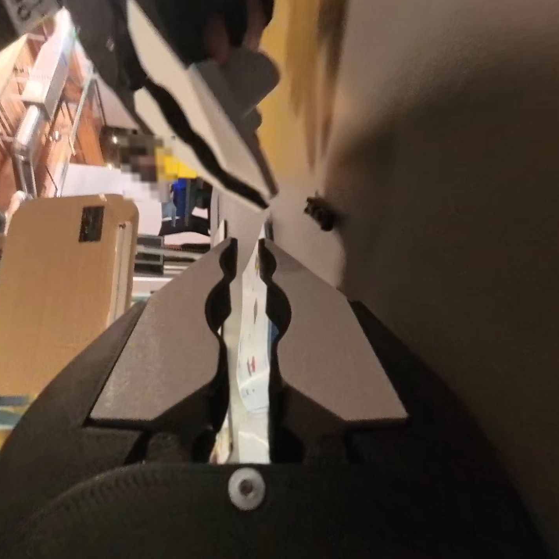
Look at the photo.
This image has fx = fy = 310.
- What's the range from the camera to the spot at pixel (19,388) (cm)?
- The spot at pixel (19,388) sits about 44.8 centimeters away.
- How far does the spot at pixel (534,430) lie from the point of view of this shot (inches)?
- Maybe 2.5 inches.
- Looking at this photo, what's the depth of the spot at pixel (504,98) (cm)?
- Around 7.1 centimeters.
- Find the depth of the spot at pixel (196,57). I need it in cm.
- It's 12.8 centimeters away.
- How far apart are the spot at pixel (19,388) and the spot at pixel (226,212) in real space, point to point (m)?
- 0.419 meters
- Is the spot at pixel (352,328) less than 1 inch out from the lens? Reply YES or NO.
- NO
